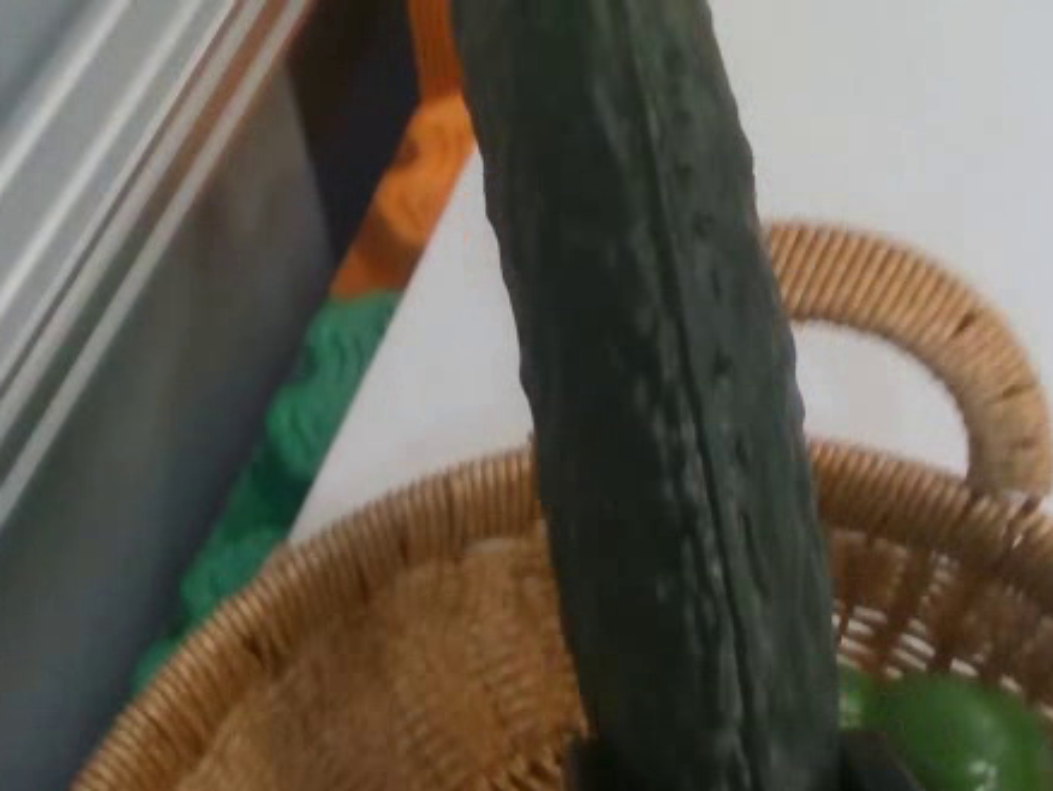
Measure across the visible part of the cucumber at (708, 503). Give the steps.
Real span ≈ 2.9 cm
Edge pixels: (548, 532), (811, 486)
Span in pixels = √((811 − 548)² + (532 − 486)²) = 267 px
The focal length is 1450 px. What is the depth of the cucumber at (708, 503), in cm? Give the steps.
Distance = focal length × real span ÷ span in pixels = 1450 × 2.9 ÷ 267 = 15.7 cm
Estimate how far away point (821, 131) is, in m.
0.468
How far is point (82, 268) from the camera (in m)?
0.458
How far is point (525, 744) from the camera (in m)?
0.343
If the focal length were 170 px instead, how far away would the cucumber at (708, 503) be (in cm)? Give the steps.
Distance = focal length × real span ÷ span in pixels = 170 × 2.9 ÷ 267 = 1.8 cm
